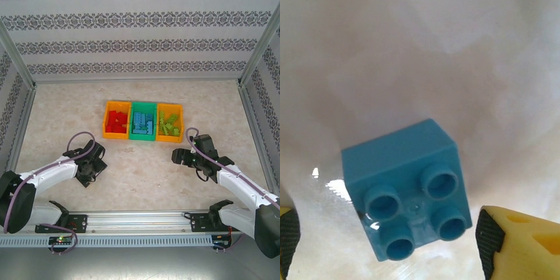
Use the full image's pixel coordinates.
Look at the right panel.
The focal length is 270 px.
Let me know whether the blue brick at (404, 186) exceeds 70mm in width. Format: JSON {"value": false}
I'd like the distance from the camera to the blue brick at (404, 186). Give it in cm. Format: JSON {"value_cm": 7}
